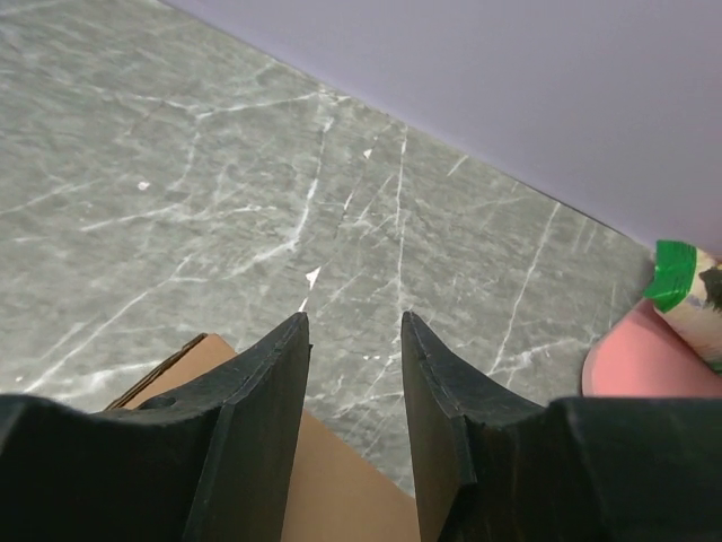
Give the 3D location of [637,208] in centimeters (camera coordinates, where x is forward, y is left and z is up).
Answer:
(61.5, -37.6, 8.4)

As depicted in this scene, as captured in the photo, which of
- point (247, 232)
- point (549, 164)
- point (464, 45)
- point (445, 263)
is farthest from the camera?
point (549, 164)

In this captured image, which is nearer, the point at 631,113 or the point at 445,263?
the point at 445,263

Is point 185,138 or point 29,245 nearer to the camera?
point 29,245

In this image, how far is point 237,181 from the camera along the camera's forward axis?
1.471ft

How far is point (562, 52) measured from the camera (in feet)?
1.622

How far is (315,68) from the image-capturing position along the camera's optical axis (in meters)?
0.584

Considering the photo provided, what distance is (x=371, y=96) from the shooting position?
0.594 m

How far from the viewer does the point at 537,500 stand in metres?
0.037

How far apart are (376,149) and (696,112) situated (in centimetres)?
37.0

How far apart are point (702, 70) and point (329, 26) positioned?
1.378ft

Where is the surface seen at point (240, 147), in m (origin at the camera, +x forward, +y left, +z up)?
(0.473, 0.137, 0.129)

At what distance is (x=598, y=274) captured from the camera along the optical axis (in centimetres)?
57.0

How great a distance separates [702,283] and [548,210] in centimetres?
20.1

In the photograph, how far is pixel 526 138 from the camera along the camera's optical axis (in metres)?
0.587

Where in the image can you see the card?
[327,497]

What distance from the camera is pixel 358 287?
43.0 centimetres

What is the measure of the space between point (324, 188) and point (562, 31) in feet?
1.016
